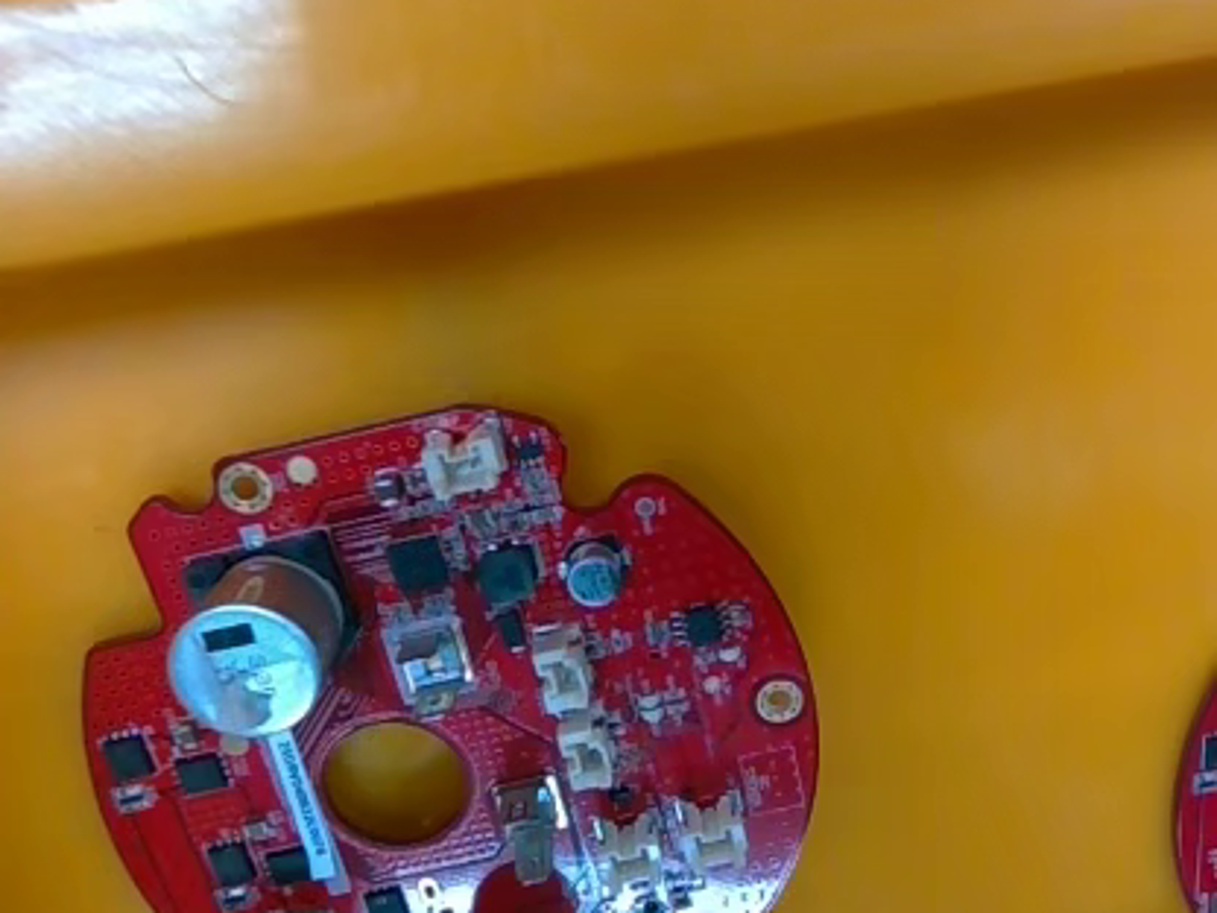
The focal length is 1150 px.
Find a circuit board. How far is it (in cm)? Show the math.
Pixel: (636, 718)
Endpoints: (102, 810), (802, 656)
Size in pixels = √((802 - 102)² + (810 - 656)²) = 717 px
True size ≈ 9.2 cm
Depth = focal length × true size / size in pixels = 1150 × 9.2 / 717 = 14.8 cm
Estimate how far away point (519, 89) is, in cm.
7.1
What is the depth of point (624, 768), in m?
0.148
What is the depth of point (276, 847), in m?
0.150
